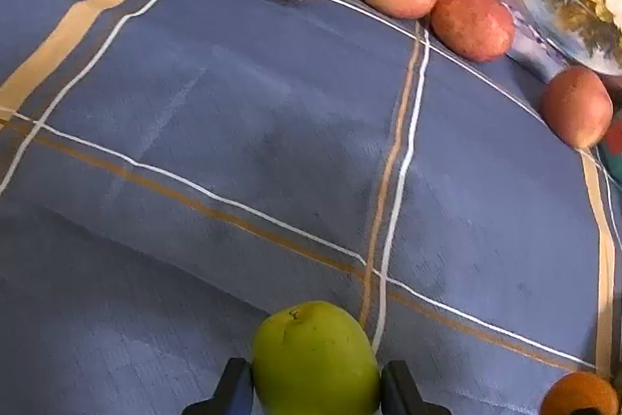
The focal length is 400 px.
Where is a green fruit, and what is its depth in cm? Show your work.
Pixel: (313, 359)
Opposite edges: (260, 402), (374, 360)
Apparent span = √((374 - 260)² + (402 - 360)²) = 121 px
Actual span ≈ 3.6 cm
Distance = focal length · actual span / apparent span = 400 · 3.6 / 121 = 11.9 cm
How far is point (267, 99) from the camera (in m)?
0.22
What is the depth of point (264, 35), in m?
0.24
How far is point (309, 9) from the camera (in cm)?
26.9
